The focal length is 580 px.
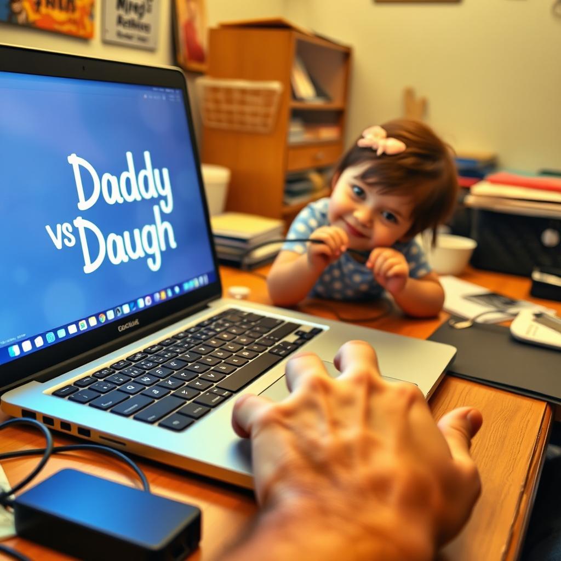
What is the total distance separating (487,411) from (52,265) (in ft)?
1.57

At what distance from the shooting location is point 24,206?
0.54 m

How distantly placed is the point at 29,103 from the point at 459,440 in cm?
50

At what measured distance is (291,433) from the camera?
0.39m

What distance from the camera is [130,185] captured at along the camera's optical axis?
685 mm

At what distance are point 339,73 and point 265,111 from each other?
0.61 m

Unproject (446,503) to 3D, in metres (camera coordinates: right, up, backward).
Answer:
(0.11, -0.15, -0.38)

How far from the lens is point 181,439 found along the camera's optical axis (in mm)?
465

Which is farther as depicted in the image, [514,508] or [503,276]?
[503,276]

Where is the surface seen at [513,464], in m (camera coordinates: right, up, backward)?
(0.21, -0.17, -0.52)

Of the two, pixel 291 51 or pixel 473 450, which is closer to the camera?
pixel 473 450

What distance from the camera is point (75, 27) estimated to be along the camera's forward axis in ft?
3.65

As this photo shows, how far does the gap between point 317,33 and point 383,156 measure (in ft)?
4.26

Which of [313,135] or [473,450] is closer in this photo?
[473,450]

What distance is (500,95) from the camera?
184 centimetres

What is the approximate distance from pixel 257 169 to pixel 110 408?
1.13 metres

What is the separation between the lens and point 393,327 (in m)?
0.90

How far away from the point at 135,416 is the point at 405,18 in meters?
1.81

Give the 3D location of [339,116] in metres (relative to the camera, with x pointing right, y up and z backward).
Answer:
(0.21, 0.59, -2.07)

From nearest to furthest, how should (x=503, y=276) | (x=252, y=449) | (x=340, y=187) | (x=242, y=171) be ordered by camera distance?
(x=252, y=449)
(x=340, y=187)
(x=503, y=276)
(x=242, y=171)

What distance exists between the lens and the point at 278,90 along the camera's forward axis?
56.7 inches

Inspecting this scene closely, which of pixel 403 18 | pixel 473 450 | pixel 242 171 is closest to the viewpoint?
pixel 473 450

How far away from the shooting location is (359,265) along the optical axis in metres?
1.01
